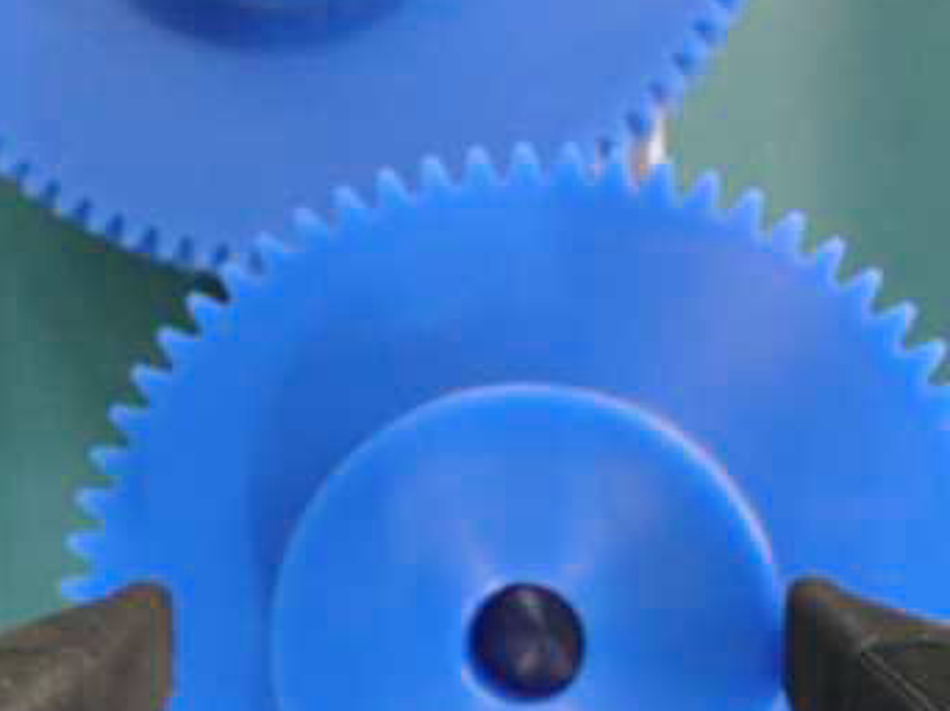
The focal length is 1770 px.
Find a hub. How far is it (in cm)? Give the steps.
Position in the image: (529, 631)
Edges: (526, 584), (526, 701)
Span in the image = 701 - 584 = 117 px
Actual span ≈ 1.1 cm
Distance from the camera = focal length · actual span / span in the image = 1770 · 1.1 / 117 = 16.6 cm
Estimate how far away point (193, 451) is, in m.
0.174
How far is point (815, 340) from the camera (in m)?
0.173
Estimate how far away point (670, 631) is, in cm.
16.6
